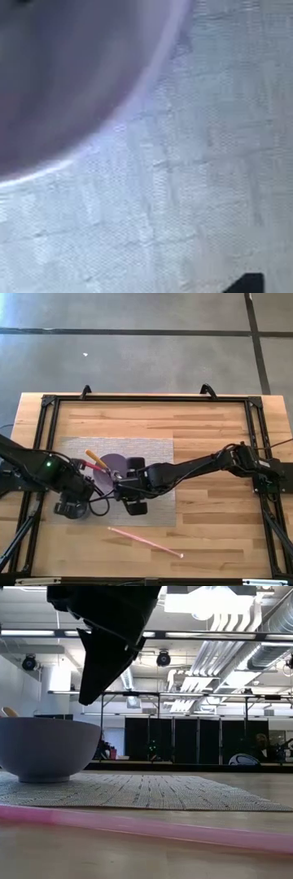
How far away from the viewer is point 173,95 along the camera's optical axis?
0.223m

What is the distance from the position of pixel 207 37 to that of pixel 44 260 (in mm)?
119

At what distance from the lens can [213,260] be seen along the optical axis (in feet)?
0.748

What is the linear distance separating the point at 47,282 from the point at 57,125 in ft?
0.345

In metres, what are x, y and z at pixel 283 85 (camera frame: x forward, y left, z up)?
(0.210, -0.053, 0.024)

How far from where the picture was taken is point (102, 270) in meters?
0.242

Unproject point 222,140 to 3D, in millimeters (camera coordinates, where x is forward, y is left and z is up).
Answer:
(220, -31, 3)

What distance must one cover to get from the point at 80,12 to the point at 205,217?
0.297 feet

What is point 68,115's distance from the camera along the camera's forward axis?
17.3 cm

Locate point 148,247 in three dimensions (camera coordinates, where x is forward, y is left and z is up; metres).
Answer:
(0.235, -0.001, -0.043)

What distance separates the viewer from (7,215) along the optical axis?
25.0cm

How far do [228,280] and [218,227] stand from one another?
24 mm

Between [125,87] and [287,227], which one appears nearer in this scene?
[125,87]

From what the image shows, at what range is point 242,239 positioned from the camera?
22.3 cm

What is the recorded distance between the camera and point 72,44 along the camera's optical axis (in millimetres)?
203

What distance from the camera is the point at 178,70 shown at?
22.0 centimetres

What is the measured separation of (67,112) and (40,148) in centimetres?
1.7

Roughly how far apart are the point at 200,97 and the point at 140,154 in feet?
0.112

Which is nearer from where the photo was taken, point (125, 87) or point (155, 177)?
point (125, 87)

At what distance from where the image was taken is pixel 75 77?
18.9cm
